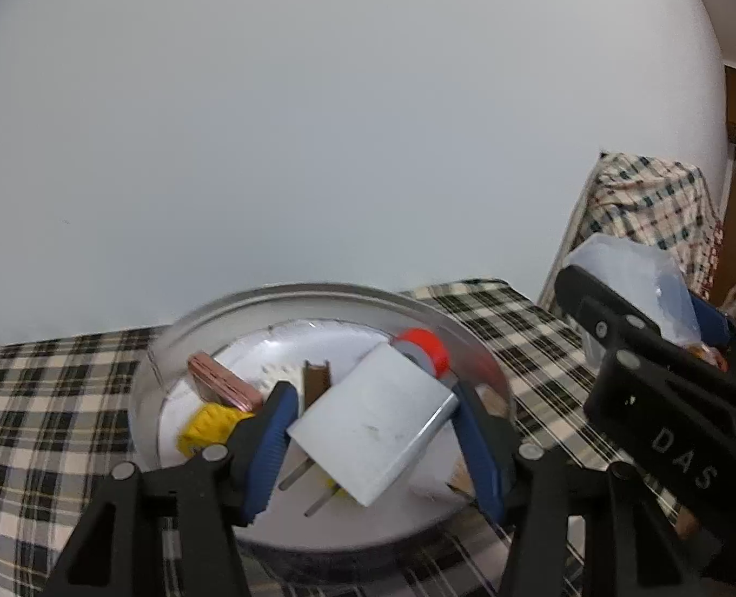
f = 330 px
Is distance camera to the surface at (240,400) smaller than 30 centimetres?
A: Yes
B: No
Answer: A
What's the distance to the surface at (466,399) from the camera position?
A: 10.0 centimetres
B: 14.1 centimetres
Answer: A
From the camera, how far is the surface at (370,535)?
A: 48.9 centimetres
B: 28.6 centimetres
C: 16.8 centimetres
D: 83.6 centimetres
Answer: C
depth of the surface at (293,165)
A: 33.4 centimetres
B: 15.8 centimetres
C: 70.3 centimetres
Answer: A
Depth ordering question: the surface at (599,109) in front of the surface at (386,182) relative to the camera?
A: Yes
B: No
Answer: B
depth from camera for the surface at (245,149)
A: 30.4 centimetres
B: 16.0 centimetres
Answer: A
